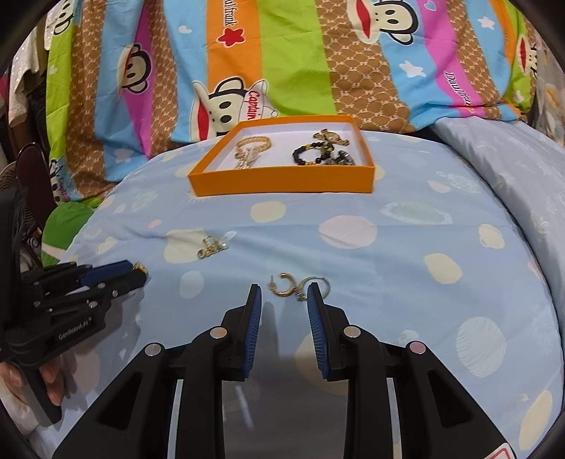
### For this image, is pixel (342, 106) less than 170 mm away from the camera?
No.

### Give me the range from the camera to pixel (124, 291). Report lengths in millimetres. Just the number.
142

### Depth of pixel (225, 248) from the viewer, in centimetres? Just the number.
18.3

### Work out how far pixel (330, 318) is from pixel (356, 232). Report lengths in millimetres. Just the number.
103

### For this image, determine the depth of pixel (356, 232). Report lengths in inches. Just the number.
6.9

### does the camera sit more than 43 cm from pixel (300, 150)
No.

